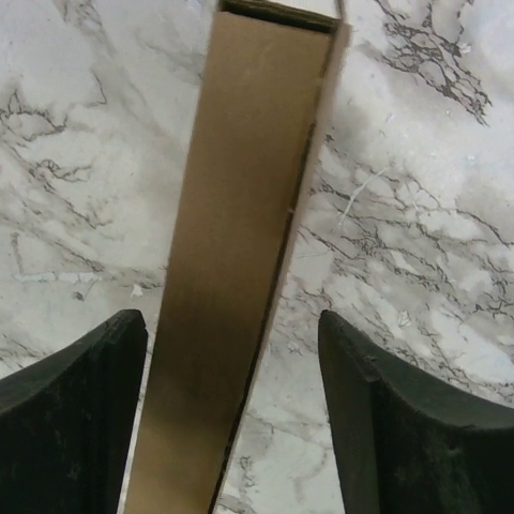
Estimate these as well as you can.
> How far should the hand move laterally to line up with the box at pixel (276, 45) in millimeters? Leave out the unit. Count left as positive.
-12
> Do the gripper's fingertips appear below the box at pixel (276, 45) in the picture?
yes
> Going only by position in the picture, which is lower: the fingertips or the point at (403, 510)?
the point at (403, 510)
